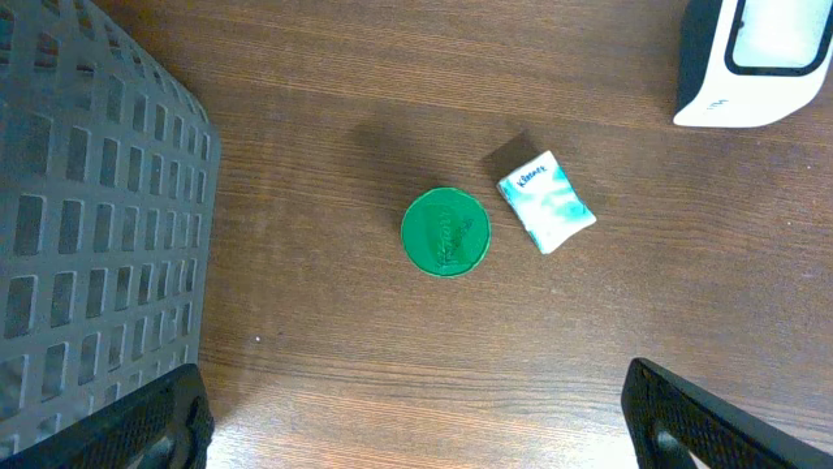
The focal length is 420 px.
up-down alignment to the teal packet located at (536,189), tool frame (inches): 2.0 down
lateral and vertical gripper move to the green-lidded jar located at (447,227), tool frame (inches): 0.9 right; 2.3 down
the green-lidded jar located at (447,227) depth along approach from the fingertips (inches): 8.3
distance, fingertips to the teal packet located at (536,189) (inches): 11.6
